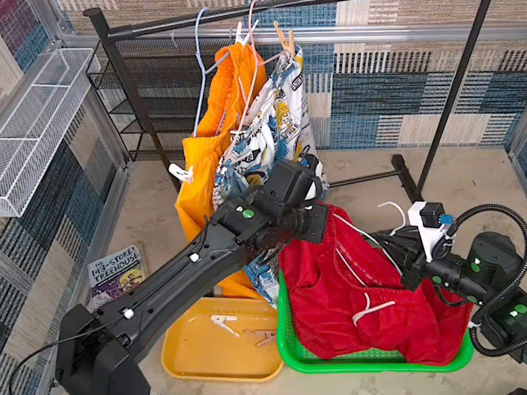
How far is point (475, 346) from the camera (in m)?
0.58
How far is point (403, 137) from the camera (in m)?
1.24
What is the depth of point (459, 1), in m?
0.92
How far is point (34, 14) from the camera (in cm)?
88.6
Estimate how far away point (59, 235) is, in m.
0.96
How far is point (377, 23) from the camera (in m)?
0.96
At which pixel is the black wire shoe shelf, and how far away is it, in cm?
(159, 67), 104.3 cm
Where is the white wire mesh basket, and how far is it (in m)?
(5, 178), 0.721 m
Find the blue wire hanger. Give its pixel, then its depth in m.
(205, 72), 0.654 m
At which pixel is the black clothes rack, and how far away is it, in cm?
(110, 28), 58.7 cm
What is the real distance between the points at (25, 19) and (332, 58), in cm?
67.7
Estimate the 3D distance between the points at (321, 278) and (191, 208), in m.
0.30
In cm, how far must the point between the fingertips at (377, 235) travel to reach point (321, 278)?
15.5
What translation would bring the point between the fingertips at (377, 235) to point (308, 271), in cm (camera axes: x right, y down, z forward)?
-12.2, 8.0, 7.9
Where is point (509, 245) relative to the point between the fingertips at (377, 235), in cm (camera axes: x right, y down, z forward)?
15.8, -0.1, -15.3
